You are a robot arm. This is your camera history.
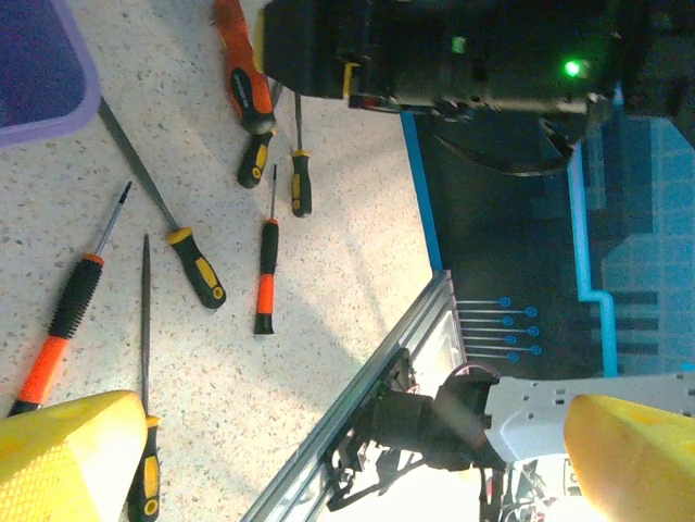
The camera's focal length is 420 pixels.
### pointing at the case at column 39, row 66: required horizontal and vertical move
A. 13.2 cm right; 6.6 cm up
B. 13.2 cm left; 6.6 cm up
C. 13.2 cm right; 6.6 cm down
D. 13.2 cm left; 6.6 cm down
B. 13.2 cm left; 6.6 cm up

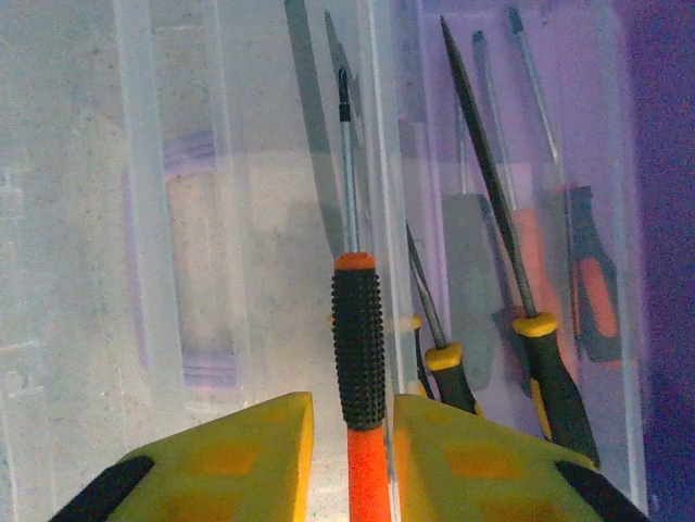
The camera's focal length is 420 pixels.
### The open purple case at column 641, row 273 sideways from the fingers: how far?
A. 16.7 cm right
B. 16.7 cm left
A. 16.7 cm right

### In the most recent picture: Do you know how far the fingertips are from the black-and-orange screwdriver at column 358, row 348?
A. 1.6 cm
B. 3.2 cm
A. 1.6 cm

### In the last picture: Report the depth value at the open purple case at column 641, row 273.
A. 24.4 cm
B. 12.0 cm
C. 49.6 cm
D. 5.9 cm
A. 24.4 cm

